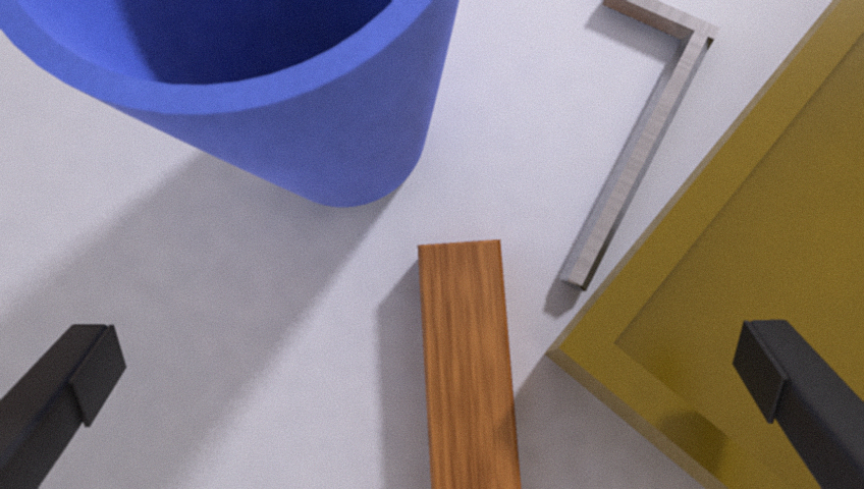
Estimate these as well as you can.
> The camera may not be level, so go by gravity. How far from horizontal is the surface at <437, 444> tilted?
About 2°
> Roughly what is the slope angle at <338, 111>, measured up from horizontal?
About 83°
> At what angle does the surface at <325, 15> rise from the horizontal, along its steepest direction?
About 81°
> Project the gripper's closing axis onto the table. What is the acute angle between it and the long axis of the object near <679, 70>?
About 61°
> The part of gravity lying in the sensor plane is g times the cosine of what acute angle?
About 78°
